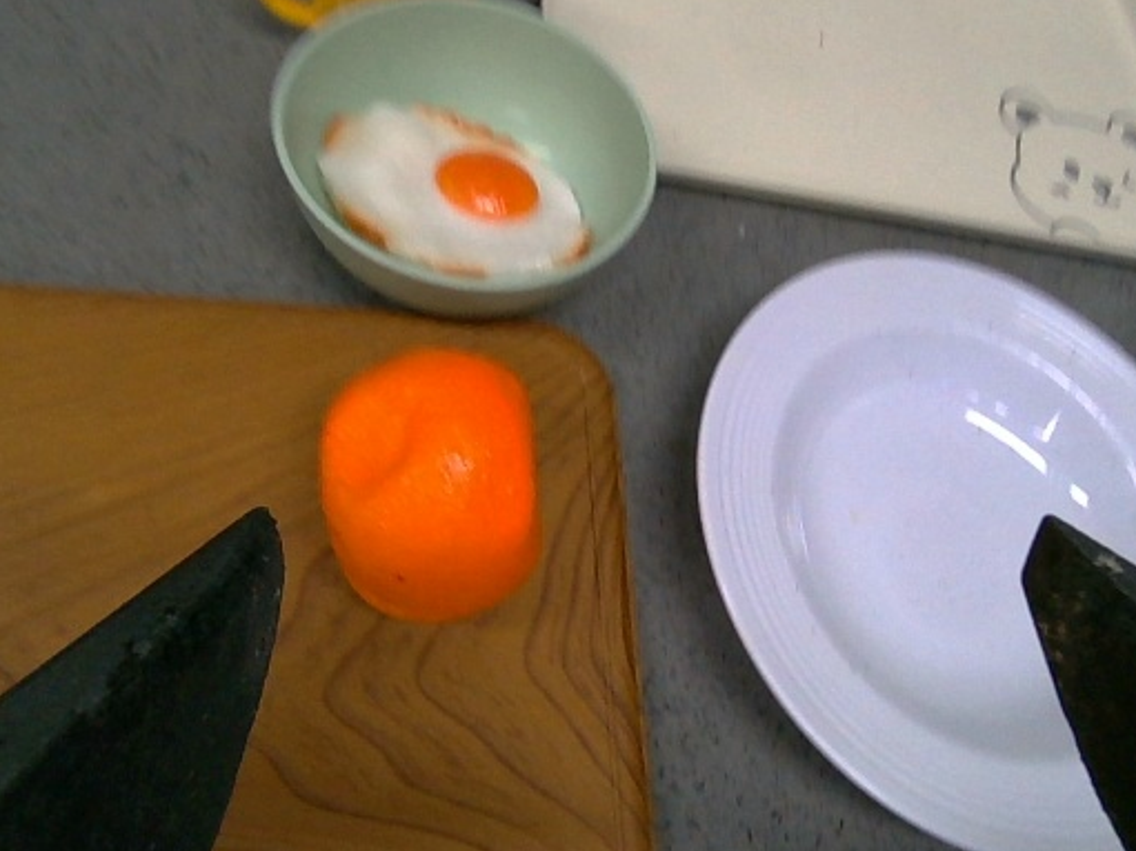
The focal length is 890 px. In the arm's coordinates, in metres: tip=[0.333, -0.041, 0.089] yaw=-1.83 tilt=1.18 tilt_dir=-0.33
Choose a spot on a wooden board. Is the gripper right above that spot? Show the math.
Wooden board: at (54, 443)
Going straight down, the gripper lands at: (467, 837)
Offset right in the picture ~ -0.134 m
Offset up in the picture ~ 0.097 m
Picture right, in the arm's axes = (cos(yaw), sin(yaw)) = (cos(-1.83), sin(-1.83)) = (-0.256, -0.967)
Picture up, in the arm's axes = (-sin(yaw), cos(yaw)) = (0.967, -0.256)
Move = offset right * picture right + offset up * picture up = -0.134 * (-0.256, -0.967) + 0.097 * (0.967, -0.256) = (0.128, 0.105) m
New position = tip + move = (0.333, -0.041) + (0.128, 0.105) = (0.461, 0.064) m
Length of the move = sqrt(0.128**2 + 0.105**2) = 0.166 m
Lined up (within 0.02 m)? 0.166 >= 0.02, so no
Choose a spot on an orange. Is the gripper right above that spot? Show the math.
Orange: at (427, 436)
Going straight down, the gripper lands at: (467, 837)
Offset right in the picture ~ -0.025 m
Offset up in the picture ~ 0.077 m
Picture right, in the arm's axes = (cos(yaw), sin(yaw)) = (cos(-1.83), sin(-1.83)) = (-0.256, -0.967)
Picture up, in the arm's axes = (-sin(yaw), cos(yaw)) = (0.967, -0.256)
Move = offset right * picture right + offset up * picture up = -0.025 * (-0.256, -0.967) + 0.077 * (0.967, -0.256) = (0.081, 0.004) m
New position = tip + move = (0.333, -0.041) + (0.081, 0.004) = (0.414, -0.037) m
Length of the move = sqrt(0.081**2 + 0.004**2) = 0.081 m
Lined up (within 0.02 m)? 0.081 >= 0.02, so no
